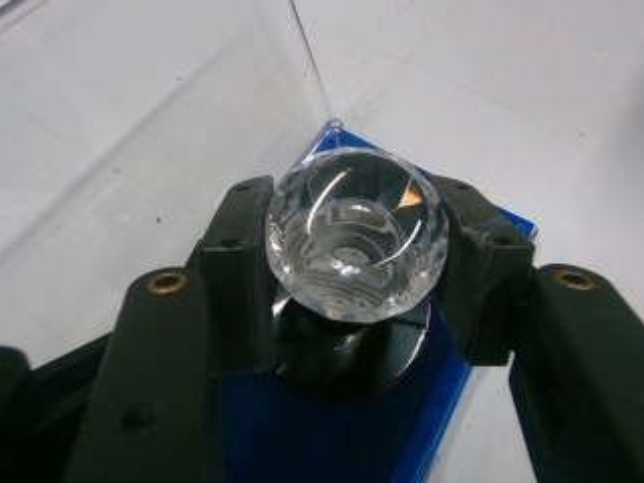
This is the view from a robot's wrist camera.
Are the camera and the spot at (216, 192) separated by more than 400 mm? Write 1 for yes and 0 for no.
0
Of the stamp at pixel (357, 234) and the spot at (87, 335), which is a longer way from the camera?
the spot at (87, 335)
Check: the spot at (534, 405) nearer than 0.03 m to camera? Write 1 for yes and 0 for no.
0
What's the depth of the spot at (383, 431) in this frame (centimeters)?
approx. 12.1 cm
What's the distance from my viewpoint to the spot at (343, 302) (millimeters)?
approx. 82 mm
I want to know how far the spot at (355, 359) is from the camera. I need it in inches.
approx. 4.2 in
